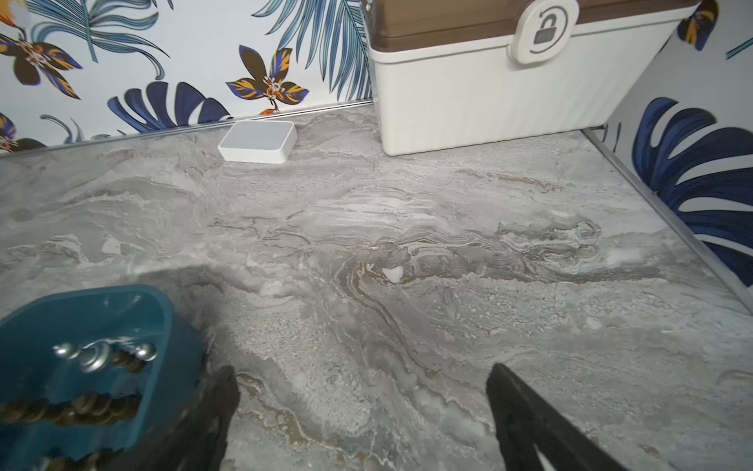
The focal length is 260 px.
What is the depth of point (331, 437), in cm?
20.5
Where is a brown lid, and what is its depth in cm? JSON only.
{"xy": [447, 21], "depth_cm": 25.6}
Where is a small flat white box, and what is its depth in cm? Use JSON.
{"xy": [259, 140], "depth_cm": 40.2}
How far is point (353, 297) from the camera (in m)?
0.270
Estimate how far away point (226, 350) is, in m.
0.250
